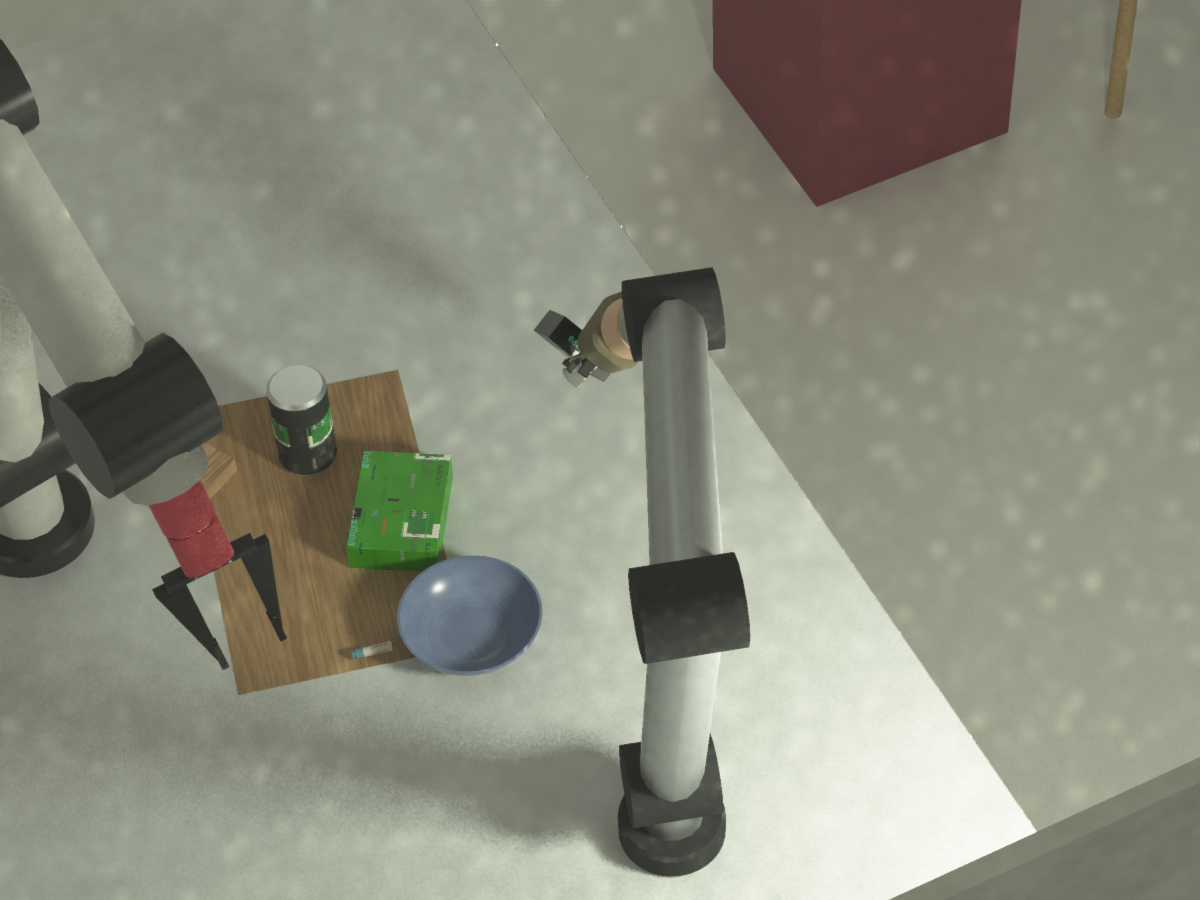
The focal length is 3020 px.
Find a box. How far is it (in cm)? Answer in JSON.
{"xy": [399, 511], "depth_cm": 330.4}
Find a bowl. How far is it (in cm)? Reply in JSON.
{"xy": [469, 615], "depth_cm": 325.4}
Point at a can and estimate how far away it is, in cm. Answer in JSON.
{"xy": [301, 419], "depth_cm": 330.6}
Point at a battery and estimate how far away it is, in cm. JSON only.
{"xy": [372, 650], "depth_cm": 322.3}
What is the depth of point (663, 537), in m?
2.624
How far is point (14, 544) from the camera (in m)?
3.297
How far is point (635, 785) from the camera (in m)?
2.960
